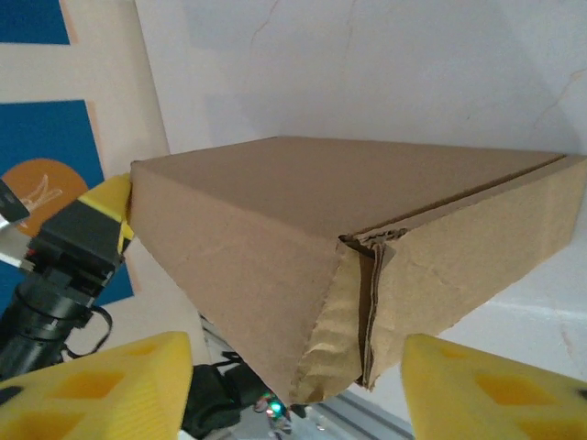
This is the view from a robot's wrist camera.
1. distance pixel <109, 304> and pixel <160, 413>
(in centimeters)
roughly 74.6 centimeters
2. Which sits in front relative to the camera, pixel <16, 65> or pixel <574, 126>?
pixel <574, 126>
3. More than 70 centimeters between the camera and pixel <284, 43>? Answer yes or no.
no
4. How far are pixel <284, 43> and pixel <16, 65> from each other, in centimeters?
roughly 59.7 centimeters
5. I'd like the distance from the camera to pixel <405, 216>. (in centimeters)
roughly 11.6 centimeters
